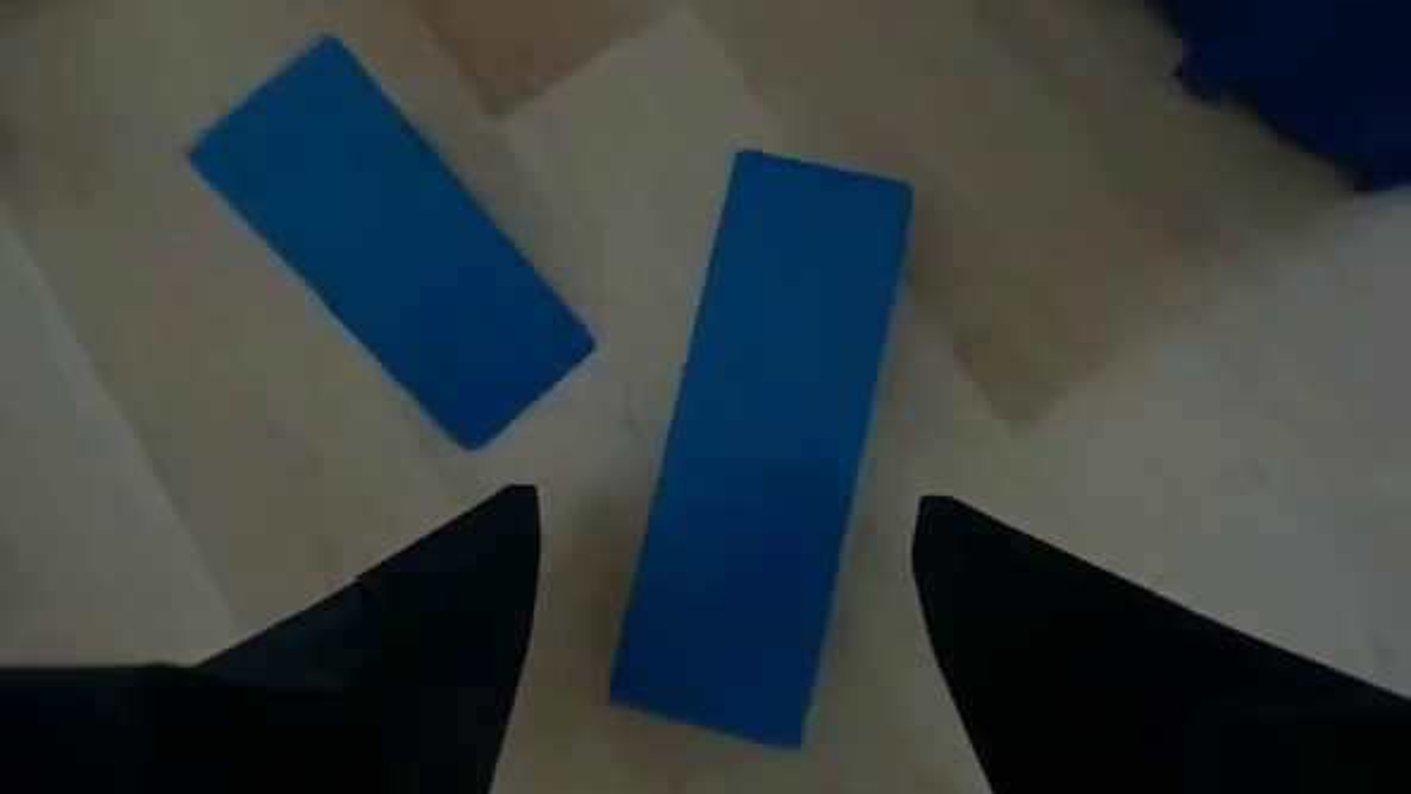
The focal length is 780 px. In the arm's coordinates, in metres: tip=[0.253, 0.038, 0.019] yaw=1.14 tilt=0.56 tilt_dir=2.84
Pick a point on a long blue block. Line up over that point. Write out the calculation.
Long blue block: at (766, 439)
Spot straight below the gripper: (728, 526)
Error right in the picture ≈ 0.006 m
Error up in the picture ≈ 0.013 m
Picture right, in the arm's axes = (cos(yaw), sin(yaw)) = (cos(1.14), sin(1.14)) = (0.418, 0.909)
Picture up, in the arm's axes = (-sin(yaw), cos(yaw)) = (-0.909, 0.418)
Move = error right × picture right + error up × picture up = 0.006 × (0.418, 0.909) + 0.013 × (-0.909, 0.418) = (-0.009, 0.011) m
Goal = tip + move = (0.253, 0.038) + (-0.009, 0.011) = (0.244, 0.049) m
Distance to move = √((-0.009)² + 0.011²) = 0.014 m
Lined up to begin with (within 0.02 m)? 0.014 < 0.02, so yes
